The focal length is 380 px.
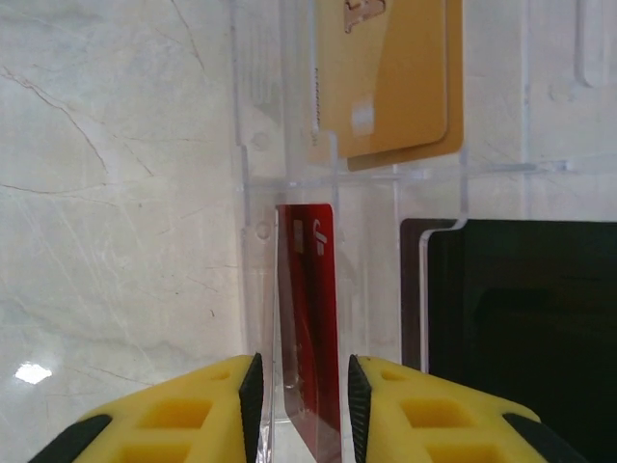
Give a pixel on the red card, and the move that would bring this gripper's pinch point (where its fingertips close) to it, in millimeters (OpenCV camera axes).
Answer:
(307, 328), offset (1, -4, 32)

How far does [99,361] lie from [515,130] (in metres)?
0.197

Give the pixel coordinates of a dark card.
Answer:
(521, 328)

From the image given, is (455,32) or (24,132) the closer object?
(455,32)

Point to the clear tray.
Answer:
(366, 176)

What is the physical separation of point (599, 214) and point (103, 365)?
0.222 meters

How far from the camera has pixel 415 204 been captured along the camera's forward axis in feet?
0.520

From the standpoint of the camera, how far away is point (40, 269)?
0.480 ft

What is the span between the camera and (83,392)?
0.497ft

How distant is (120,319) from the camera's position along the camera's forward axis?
0.151 m

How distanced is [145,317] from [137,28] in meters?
0.112

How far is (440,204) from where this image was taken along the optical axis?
160 mm

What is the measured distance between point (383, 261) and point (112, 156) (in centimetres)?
11.6

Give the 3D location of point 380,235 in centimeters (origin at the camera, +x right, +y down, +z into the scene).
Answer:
(3.2, 0.1, 15.8)

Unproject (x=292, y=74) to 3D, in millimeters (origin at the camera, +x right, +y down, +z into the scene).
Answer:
(-4, -62, 149)

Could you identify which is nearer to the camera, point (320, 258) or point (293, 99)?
point (320, 258)

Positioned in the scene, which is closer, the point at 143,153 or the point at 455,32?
the point at 455,32

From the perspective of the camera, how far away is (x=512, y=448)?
0.176 ft

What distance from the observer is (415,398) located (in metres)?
0.069

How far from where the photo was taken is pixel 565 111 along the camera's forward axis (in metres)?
0.161
